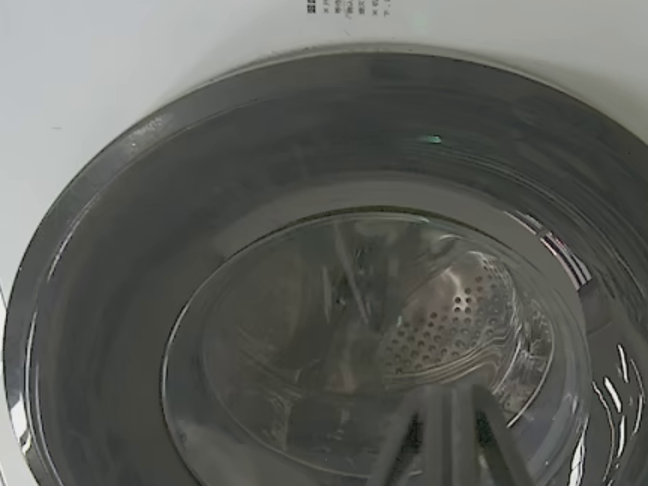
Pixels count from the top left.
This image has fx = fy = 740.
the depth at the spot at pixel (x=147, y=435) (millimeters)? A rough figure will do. 507 mm
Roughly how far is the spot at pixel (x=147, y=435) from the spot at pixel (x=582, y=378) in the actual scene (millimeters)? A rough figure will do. 294 mm
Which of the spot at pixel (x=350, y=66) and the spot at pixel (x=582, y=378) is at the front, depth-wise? the spot at pixel (x=350, y=66)
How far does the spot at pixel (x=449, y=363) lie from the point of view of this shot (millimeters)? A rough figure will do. 532 mm
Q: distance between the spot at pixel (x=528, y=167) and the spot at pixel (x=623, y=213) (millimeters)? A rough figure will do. 60 mm
